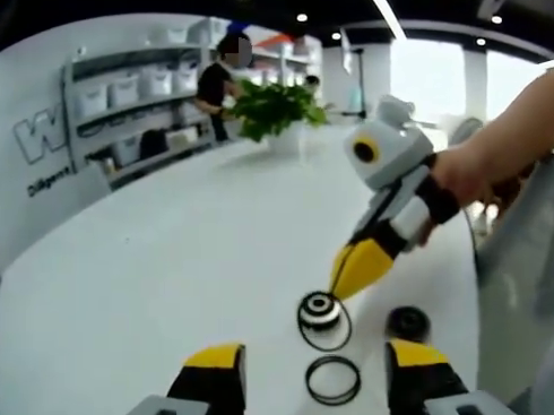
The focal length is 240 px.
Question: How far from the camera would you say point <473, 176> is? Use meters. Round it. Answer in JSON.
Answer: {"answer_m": 0.19}

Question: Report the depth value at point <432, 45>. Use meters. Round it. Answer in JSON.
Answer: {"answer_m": 3.40}

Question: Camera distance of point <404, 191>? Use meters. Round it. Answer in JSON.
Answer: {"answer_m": 0.18}

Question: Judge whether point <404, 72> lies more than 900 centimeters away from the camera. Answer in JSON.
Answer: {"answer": false}

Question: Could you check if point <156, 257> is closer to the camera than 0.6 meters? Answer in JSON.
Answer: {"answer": true}

